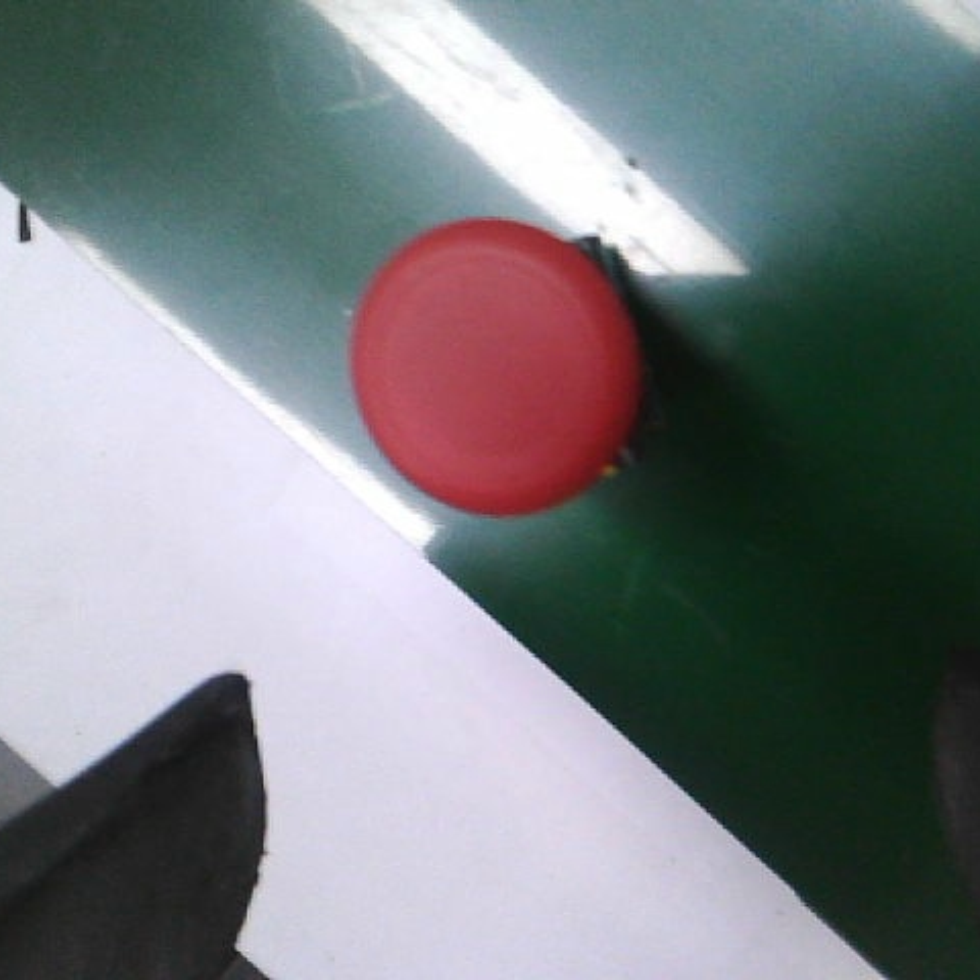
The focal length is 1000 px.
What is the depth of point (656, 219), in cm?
19.5
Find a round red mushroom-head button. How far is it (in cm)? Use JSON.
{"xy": [495, 346], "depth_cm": 13.5}
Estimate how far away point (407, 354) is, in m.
0.137
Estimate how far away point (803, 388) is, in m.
0.196
